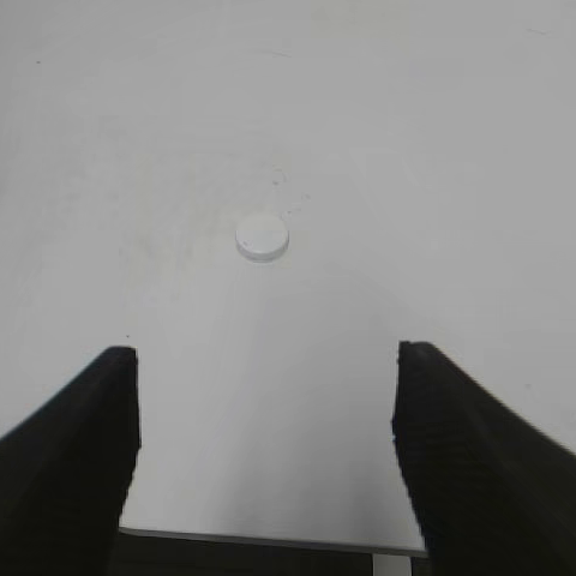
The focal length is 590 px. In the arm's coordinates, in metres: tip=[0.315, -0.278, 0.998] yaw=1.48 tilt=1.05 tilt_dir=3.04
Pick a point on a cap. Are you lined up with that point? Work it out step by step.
Cap: at (263, 235)
Spot straight below the gripper: (253, 574)
Offset right in the image ≈ 0.006 m
Offset up in the image ≈ 0.224 m
Image right, in the arm's axes = (cos(yaw), sin(yaw)) = (cos(1.48), sin(1.48)) = (0.091, 0.996)
Image up, in the arm's axes = (-sin(yaw), cos(yaw)) = (-0.996, 0.091)
Move = offset right × image right + offset up × image up = 0.006 × (0.091, 0.996) + 0.224 × (-0.996, 0.091) = (-0.223, 0.026) m
New position = tip + move = (0.315, -0.278) + (-0.223, 0.026) = (0.092, -0.252) m
Length of the move = √((-0.223)² + 0.026²) = 0.225 m
Lined up (within 0.02 m)? 0.225 ≥ 0.02, so no
